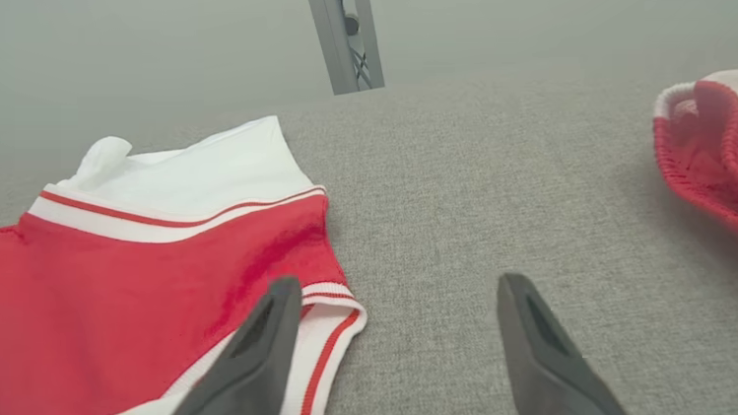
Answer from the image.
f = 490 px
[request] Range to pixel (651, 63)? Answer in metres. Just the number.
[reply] 0.32
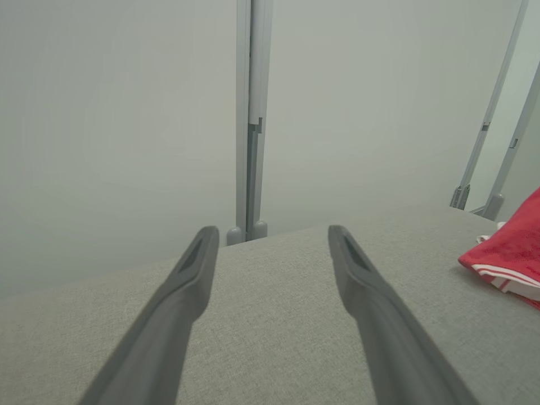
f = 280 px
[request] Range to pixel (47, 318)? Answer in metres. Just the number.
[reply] 0.25
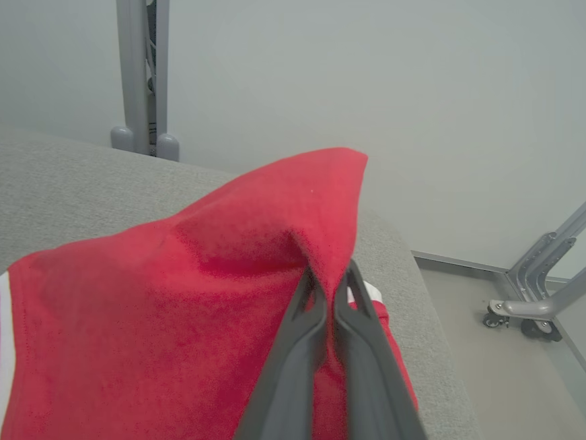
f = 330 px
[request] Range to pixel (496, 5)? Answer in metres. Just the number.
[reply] 0.51
